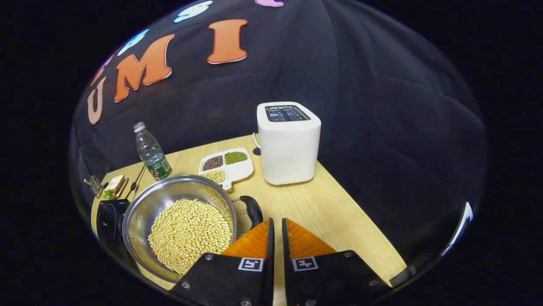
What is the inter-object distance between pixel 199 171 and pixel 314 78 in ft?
2.04

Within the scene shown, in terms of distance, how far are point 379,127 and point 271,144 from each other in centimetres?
49.8

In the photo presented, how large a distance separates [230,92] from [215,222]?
0.53 meters

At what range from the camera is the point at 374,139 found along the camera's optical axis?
0.49 metres

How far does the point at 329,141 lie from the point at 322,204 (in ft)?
1.73

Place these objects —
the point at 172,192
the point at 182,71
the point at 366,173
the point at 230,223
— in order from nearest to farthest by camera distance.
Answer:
1. the point at 230,223
2. the point at 172,192
3. the point at 182,71
4. the point at 366,173

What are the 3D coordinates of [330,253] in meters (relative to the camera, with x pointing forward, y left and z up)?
(0.062, -0.037, -0.072)

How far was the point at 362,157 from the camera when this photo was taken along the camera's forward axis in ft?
1.85

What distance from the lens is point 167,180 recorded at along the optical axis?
0.827 feet

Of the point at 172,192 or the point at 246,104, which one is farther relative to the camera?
the point at 246,104

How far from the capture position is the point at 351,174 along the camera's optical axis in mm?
648

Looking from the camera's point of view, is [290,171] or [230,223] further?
[290,171]

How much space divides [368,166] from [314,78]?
1.735 ft

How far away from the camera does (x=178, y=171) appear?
0.39m

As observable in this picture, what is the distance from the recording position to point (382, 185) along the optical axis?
49.1 centimetres

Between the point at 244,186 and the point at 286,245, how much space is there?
0.24 metres

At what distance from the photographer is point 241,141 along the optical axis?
53.4cm

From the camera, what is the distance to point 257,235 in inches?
4.08

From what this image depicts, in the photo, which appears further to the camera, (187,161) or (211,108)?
(211,108)

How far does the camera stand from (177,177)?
0.849 feet

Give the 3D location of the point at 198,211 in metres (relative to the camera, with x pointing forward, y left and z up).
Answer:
(0.234, 0.147, -0.131)

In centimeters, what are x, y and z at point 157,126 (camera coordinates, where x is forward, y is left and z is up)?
(47.1, 51.4, 14.3)

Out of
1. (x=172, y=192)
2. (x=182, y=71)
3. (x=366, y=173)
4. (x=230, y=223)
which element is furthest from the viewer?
(x=366, y=173)
